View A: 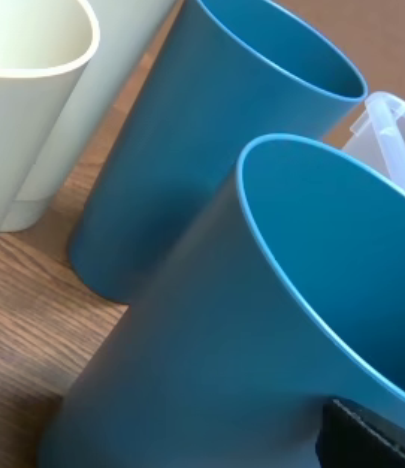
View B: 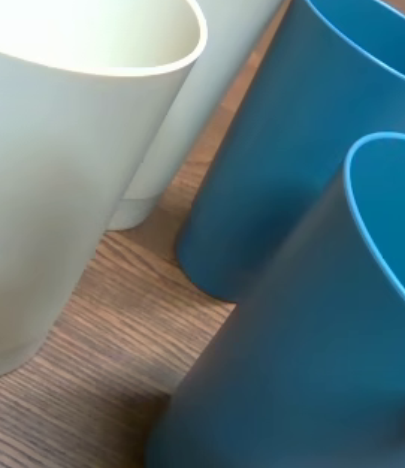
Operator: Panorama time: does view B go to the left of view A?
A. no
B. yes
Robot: B.
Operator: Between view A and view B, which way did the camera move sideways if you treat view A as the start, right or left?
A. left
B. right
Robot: A.
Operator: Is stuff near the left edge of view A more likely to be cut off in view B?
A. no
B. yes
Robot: A.
